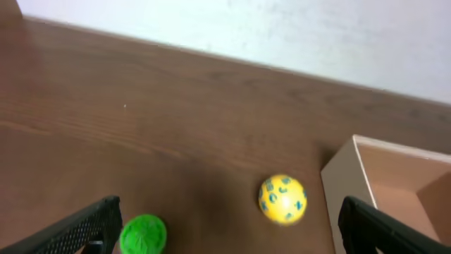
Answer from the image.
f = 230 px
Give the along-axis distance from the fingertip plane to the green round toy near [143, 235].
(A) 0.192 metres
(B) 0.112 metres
(B) 0.112 metres
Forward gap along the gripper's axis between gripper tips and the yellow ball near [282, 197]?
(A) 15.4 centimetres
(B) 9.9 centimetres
(A) 15.4 centimetres
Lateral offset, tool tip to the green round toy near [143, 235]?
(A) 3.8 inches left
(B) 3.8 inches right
(A) 3.8 inches left
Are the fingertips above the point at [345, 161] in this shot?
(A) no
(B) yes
(A) no
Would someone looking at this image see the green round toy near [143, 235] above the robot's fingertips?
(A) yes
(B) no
(B) no
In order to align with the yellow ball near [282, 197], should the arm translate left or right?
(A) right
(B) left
(A) right
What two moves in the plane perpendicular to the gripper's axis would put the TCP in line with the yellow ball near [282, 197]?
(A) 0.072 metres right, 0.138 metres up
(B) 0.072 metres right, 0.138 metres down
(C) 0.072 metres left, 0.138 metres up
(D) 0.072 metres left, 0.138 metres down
(B) 0.072 metres right, 0.138 metres down
